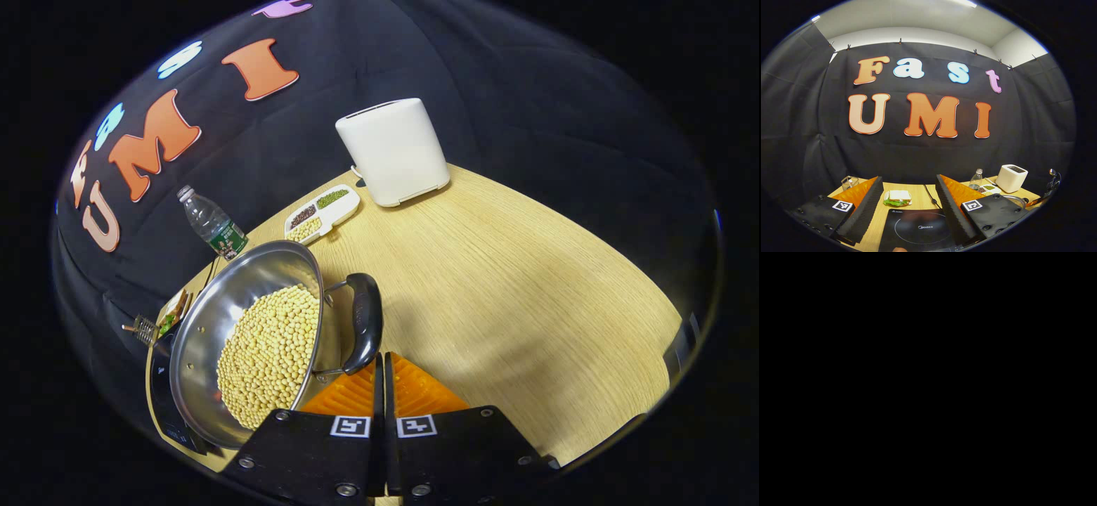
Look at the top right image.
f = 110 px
Along the viewing direction, how far away is the sandwich at (897,198)? Report lengths in centimeters. 40.7 centimeters
From where this photo was taken, how far away is point (871,84)? Report lengths in centimeters. 64.4 centimeters
the depth at point (920,178)? Report lengths in centimeters. 68.6 centimeters
Point (874,93): less than 100 centimeters from camera? Write 1 for yes and 0 for no. 1
Distance, point (852,199) to point (871,84)? Report lengths in centimeters. 77.5 centimeters
